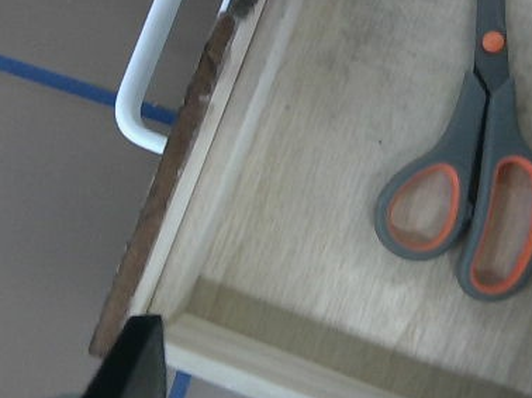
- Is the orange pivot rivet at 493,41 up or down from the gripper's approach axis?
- Move up.
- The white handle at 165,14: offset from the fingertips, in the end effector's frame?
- Move the gripper 7.5cm left, 10.0cm up and 13.5cm forward.
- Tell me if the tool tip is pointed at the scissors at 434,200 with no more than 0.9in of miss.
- no
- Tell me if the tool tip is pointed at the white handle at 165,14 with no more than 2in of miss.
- no
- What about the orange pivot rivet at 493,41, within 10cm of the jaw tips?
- no
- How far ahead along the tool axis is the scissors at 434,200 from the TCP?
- 14.0cm from the fingertips.
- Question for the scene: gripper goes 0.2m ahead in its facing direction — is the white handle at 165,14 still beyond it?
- no
